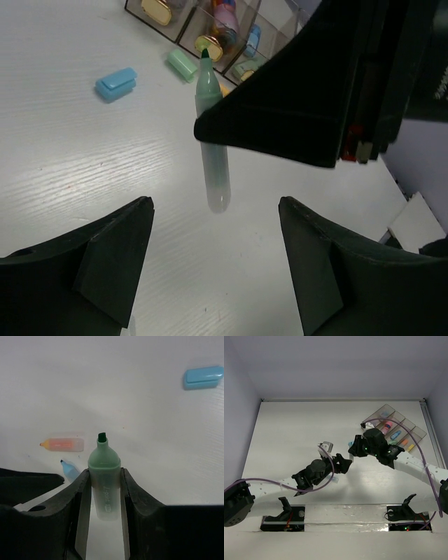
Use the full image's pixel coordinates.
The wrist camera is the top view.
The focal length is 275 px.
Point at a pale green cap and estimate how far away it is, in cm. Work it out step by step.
Position in the image: (182, 64)
Edge pixels: (170, 52), (193, 75)
Span in the image = sqrt((193 - 170)^2 + (75 - 52)^2) = 33 px
Physical span: about 4.1 cm
Distance from the camera = focal length * physical span / span in the image = 275 * 4.1 / 33 = 34.2 cm
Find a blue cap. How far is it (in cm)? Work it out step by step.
Position in the image: (115, 83)
Edge pixels: (97, 94), (136, 75)
Span in the image = sqrt((136 - 97)^2 + (94 - 75)^2) = 43 px
Physical span: about 4.7 cm
Distance from the camera = focal length * physical span / span in the image = 275 * 4.7 / 43 = 30.1 cm
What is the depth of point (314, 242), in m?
0.092
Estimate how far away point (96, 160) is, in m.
0.265
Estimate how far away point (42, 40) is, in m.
0.281
